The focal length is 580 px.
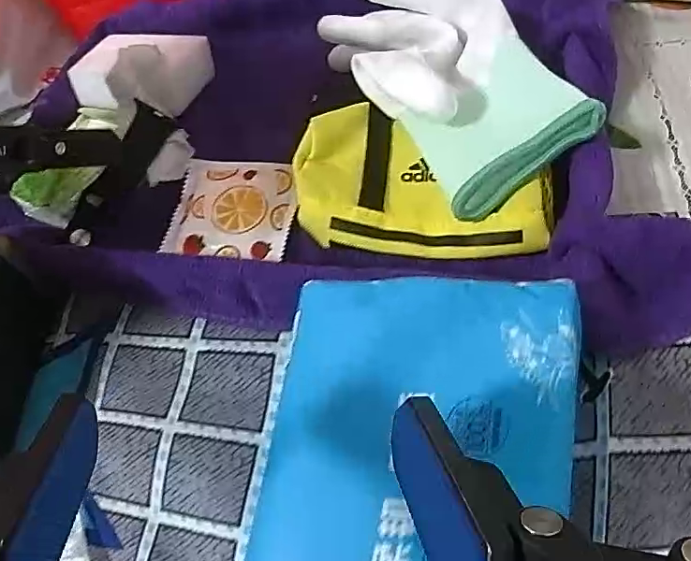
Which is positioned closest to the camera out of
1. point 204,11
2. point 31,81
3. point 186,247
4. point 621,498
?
point 621,498

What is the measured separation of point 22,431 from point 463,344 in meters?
0.22

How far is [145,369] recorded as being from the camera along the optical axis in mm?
250

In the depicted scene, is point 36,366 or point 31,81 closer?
point 36,366

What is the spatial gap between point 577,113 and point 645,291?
2.68 inches

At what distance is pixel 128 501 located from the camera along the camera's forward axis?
0.723ft

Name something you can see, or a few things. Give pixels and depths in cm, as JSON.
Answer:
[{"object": "purple towel", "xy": [637, 269], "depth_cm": 18.4}, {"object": "fruit-print sachet", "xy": [233, 209], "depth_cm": 27.0}, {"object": "white glove", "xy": [448, 62], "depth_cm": 23.4}, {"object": "yellow mini backpack", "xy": [421, 202], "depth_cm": 23.5}, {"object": "blue tissue pack", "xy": [385, 539], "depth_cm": 13.6}]

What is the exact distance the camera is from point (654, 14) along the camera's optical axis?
0.28m

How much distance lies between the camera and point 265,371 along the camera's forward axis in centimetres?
23.7

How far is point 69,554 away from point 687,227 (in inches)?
11.13

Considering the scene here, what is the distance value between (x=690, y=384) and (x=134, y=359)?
237 mm

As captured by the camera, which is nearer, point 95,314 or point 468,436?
point 468,436

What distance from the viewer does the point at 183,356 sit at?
25.0cm

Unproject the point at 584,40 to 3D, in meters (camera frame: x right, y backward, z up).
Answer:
(0.115, -0.236, 0.108)

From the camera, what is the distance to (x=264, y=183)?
0.910 ft

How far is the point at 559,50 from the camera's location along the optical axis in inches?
9.74

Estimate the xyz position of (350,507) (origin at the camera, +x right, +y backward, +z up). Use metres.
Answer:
(0.003, -0.143, -0.059)

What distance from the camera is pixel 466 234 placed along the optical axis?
22.1 cm
